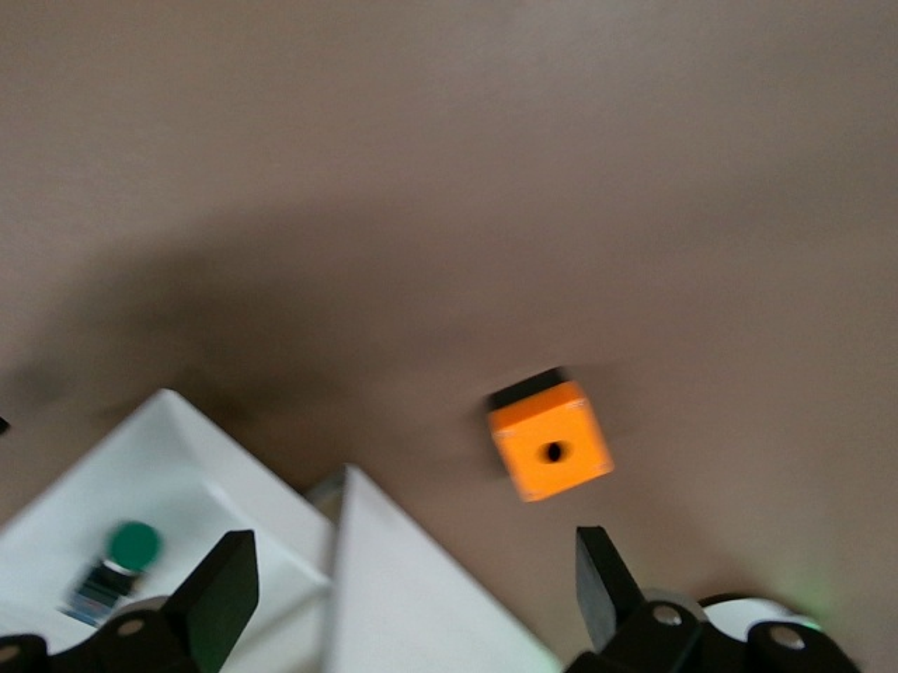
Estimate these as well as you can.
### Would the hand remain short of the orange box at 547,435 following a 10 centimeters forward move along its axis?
yes

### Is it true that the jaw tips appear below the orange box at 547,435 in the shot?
yes

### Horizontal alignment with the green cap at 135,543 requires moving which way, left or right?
left

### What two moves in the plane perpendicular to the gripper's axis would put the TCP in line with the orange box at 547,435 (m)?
0.090 meters right, 0.049 meters down

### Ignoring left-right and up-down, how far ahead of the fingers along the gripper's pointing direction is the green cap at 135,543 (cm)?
23.0 centimeters

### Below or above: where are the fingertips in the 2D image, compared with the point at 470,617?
above

